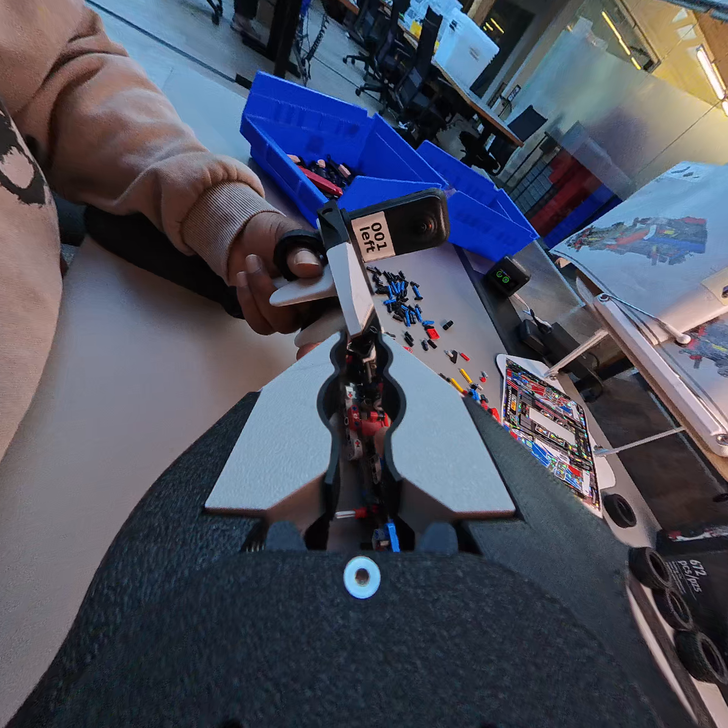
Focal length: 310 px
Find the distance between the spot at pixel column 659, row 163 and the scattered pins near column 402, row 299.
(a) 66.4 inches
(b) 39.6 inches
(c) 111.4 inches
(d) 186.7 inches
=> (d)
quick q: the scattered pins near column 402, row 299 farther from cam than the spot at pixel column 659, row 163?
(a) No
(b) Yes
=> (a)
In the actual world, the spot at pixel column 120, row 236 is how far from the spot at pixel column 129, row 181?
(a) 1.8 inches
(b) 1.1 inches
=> (a)
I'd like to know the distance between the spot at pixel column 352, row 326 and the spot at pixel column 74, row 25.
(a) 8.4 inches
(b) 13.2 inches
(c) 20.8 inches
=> (b)
